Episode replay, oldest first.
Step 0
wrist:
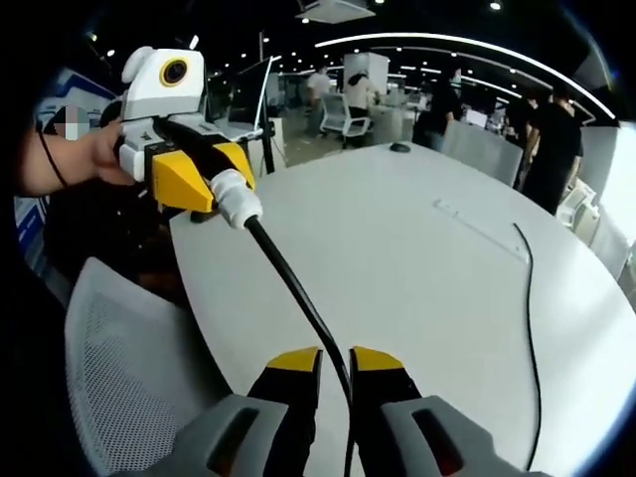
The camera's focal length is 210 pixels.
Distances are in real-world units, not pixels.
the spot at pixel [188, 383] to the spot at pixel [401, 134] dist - 3943mm
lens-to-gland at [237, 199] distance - 90mm
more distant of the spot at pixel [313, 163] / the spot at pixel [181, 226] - the spot at pixel [313, 163]
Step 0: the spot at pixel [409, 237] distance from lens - 396mm
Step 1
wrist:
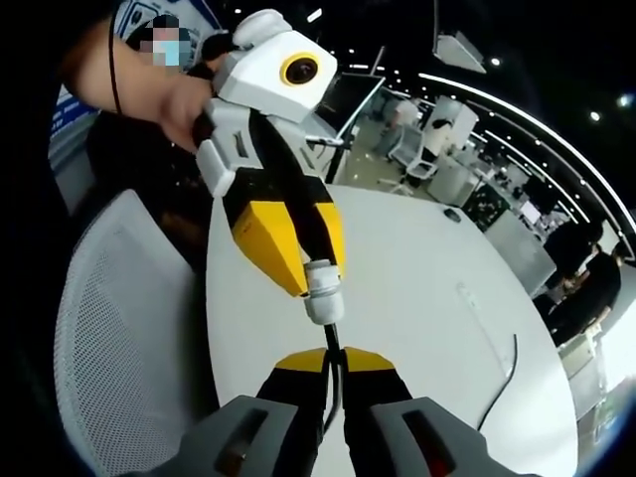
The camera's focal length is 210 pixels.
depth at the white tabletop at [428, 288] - 450mm
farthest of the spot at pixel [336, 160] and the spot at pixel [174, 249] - the spot at pixel [336, 160]
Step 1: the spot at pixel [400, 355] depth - 307mm
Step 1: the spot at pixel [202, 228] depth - 612mm
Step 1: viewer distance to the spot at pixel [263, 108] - 121mm
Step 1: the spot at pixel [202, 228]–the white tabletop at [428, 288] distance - 692mm
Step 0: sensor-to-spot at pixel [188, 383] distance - 186mm
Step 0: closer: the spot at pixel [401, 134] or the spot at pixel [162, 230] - the spot at pixel [162, 230]
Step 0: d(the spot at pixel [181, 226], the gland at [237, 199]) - 462mm
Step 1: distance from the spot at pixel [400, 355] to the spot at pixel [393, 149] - 2723mm
